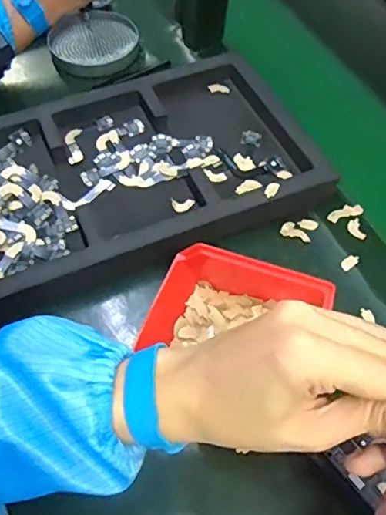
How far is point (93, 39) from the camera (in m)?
0.659
